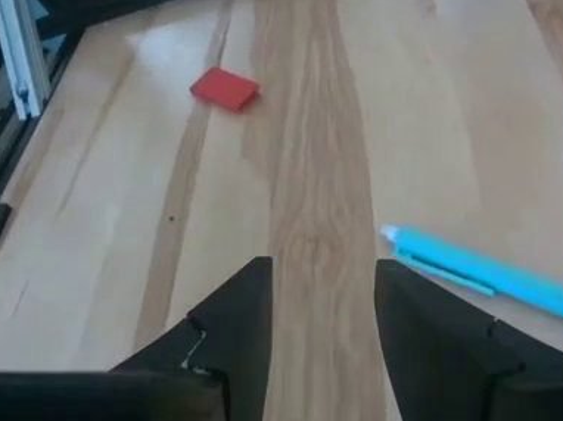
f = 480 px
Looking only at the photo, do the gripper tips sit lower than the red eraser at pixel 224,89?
yes
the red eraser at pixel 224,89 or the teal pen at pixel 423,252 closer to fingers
the teal pen
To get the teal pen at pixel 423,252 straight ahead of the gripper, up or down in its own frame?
down
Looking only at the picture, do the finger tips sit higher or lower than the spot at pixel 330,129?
lower
